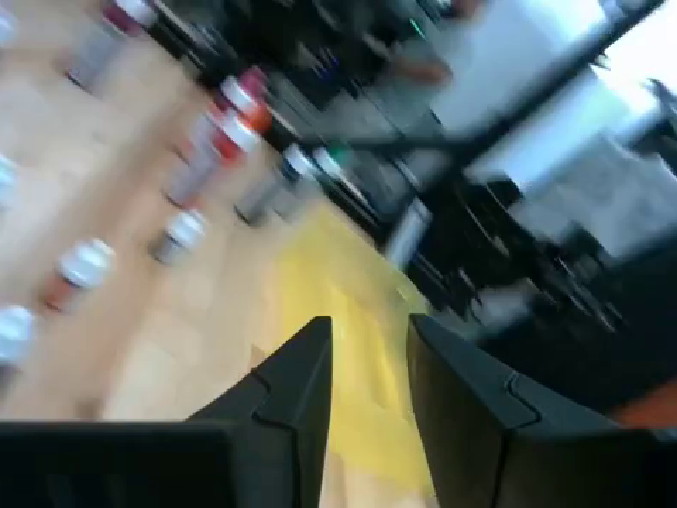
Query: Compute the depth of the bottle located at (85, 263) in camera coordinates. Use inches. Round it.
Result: Approx. 9in.
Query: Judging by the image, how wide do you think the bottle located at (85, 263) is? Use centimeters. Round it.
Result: Approx. 2cm.
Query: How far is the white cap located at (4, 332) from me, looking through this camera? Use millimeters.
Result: Approx. 178mm.
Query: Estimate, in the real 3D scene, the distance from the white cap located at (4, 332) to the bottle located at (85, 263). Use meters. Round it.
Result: Approx. 0.06m.
